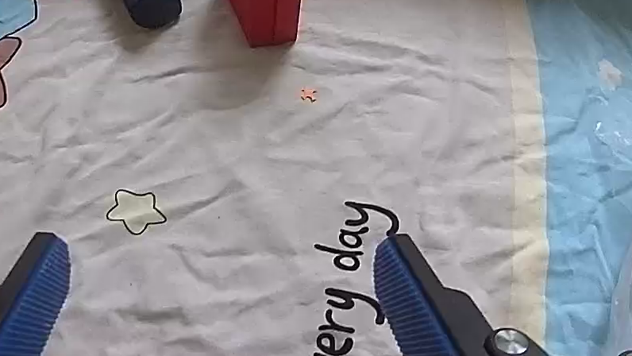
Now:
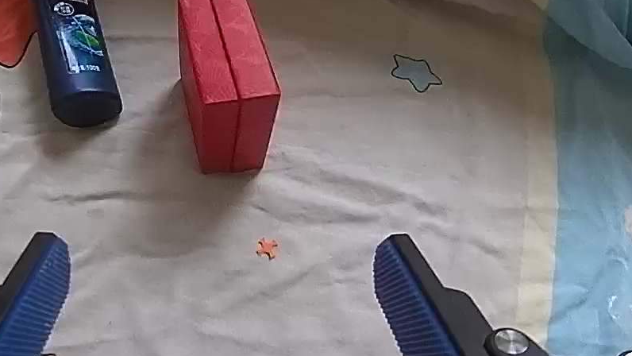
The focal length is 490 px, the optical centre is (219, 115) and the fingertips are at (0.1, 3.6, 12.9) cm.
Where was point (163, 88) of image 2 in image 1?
out of view
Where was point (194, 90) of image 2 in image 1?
out of view
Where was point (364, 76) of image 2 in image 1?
out of view
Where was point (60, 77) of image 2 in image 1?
out of view
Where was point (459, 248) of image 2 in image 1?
[458, 86]
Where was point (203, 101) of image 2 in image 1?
out of view
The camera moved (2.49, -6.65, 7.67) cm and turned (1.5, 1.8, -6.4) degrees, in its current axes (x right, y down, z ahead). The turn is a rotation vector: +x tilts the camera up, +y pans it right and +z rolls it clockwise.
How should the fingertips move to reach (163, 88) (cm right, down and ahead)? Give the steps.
In image 1: out of view, so can't triangulate
Depth by eye ≈ 28.8 cm
Right of the camera = (x - centre x) × depth / focal length = (163 - 219) × 28.8 / 490 = -3.3 cm
Down from the camera = (y - centre y) × depth / focal length = (88 - 115) × 28.8 / 490 = -1.6 cm
From the fingertips = (right, down, depth) - fingertips = (-3.3, -1.6, 28.8) - (0.1, 3.6, 12.9) = (-3.4, -5.2, 15.9) cm
If I closed now, would that point be between the fingertips? no
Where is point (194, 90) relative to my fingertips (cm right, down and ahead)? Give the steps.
In image 1: out of view, so can't triangulate
Depth by eye ≈ 22.9 cm
Right of the camera = (x - centre x) × depth / focal length = (194 - 219) × 22.9 / 490 = -1.2 cm
Down from the camera = (y - centre y) × depth / focal length = (90 - 115) × 22.9 / 490 = -1.2 cm
From the fingertips = (right, down, depth) - fingertips = (-1.2, -1.2, 22.9) - (0.1, 3.6, 12.9) = (-1.3, -4.8, 10.0) cm
If I closed now, would that point be between the fingertips? no
